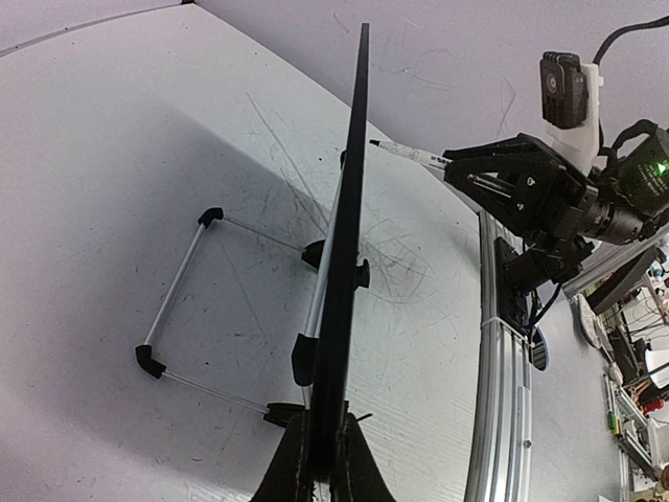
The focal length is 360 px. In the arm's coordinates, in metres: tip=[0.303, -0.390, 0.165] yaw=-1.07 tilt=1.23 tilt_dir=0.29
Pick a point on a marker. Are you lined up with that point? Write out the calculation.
Marker: pixel (423, 157)
Where the gripper would land if lowered straight down: (202, 461)
Gap right in the image ≈ 0.076 m
Gap up in the image ≈ 0.182 m
Image right, in the arm's axes = (cos(yaw), sin(yaw)) = (cos(-1.07), sin(-1.07)) = (0.480, -0.877)
Image up, in the arm's axes = (-sin(yaw), cos(yaw)) = (0.877, 0.480)
Move = gap right × image right + gap up × image up = 0.076 × (0.480, -0.877) + 0.182 × (0.877, 0.480) = (0.196, 0.021) m
Target = tip + move = (0.303, -0.390) + (0.196, 0.021) = (0.499, -0.369) m
Distance to move = √(0.196² + 0.021²) = 0.197 m
Lined up (within 0.02 m)? 0.197 ≥ 0.02, so no
